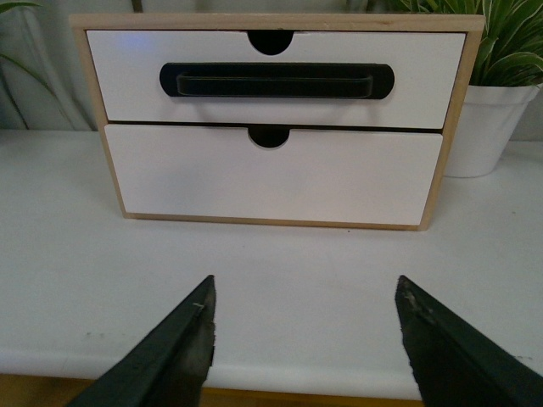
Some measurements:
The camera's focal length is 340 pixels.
**Question:** If you measured straight from the point at (253, 52) to the point at (425, 129) with a ruler, what would you get?
**Answer:** 16.9 cm

**Question:** the depth at the point at (252, 316)?
**Answer:** 27.1 cm

**Question:** Which is farther out, the point at (231, 336) or the point at (321, 214)?
**Answer:** the point at (321, 214)

**Question:** Give me the range from the camera to the point at (490, 239).
**Answer:** 35.9 cm

**Question:** For this image, determine the depth of the point at (253, 52).
**Answer:** 28.6 cm

**Question:** For this image, is the point at (226, 158) less than 80 cm away from the camera?
**Answer:** yes

